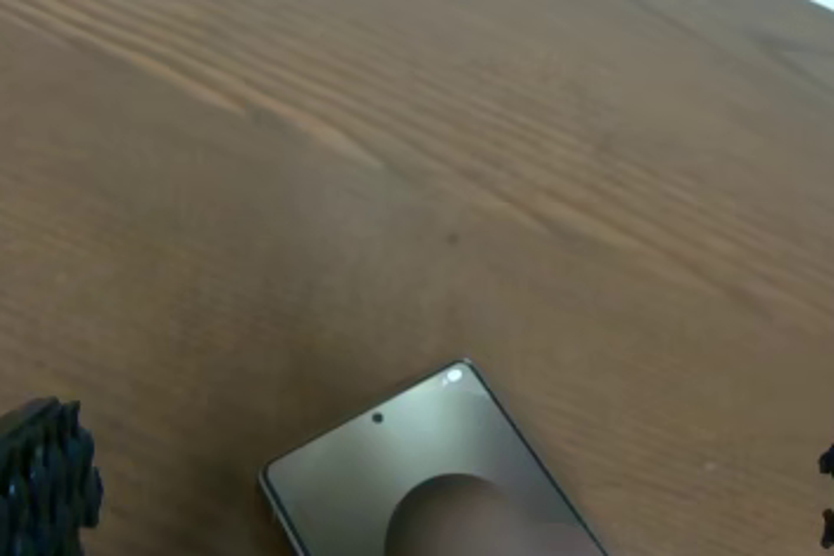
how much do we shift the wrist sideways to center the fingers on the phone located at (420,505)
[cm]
left: 1.6
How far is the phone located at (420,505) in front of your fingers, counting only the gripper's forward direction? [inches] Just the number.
3.4
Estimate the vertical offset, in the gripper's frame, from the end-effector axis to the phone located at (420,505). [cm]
down: 11.3
